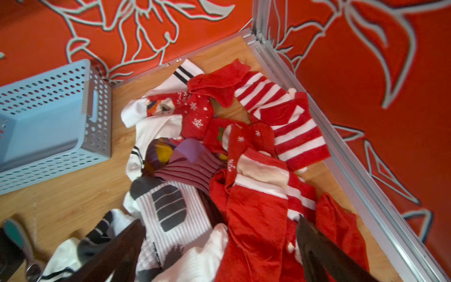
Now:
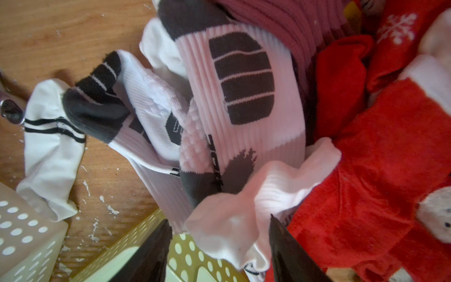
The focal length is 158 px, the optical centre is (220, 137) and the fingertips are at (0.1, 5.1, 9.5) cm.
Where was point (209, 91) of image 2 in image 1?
[151, 218]
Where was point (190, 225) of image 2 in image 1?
out of view
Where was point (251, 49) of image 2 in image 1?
[172, 191]
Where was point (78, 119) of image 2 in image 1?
[84, 257]
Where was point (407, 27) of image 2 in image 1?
[231, 164]
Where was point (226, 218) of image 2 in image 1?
out of view
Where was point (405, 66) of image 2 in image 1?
[235, 179]
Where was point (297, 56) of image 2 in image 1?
[199, 187]
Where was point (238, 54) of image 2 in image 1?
[165, 196]
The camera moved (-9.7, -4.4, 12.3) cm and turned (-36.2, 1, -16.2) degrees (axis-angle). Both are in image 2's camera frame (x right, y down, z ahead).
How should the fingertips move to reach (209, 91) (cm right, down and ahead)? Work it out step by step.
Same point in image 1: (151, 218)
Lens distortion: small
Corrected for the turn = (151, 218) rotated by (36.2, -1, 16.2) degrees = (148, 92)
Shift in x = 148 − 209 = -61 px
Pixels from centre = 148 − 220 = -72 px
Depth = (focal length × move right − pixels from centre × move ahead) ÷ shift = (158 × (-9.7) − (-72) × 12.3) ÷ (-61) = (-1532.6 − (-885.6)) ÷ (-61) = -647 ÷ (-61) = 10.6 cm
Right of the camera ≈ -0.8 cm
Down from the camera ≈ -2.9 cm
From the fingertips = (right, down, depth) − fingertips = (-0.8, -2.9, 10.6) − (0.1, 5.1, 9.5) = (-0.9, -8.0, 1.1) cm
Would closing now pinch that exact spot? no
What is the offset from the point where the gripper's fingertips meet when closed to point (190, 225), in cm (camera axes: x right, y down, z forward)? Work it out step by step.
Same point in image 1: out of view, so can't triangulate
Depth ≈ 9.5 cm
Right of the camera ≈ -1.8 cm
Down from the camera ≈ 4.9 cm
From the fingertips = (right, down, depth) − fingertips = (-1.8, 4.9, 9.5) − (0.1, 5.1, 9.5) = (-1.9, -0.2, 0.0) cm
Would closing now pinch that exact spot? yes
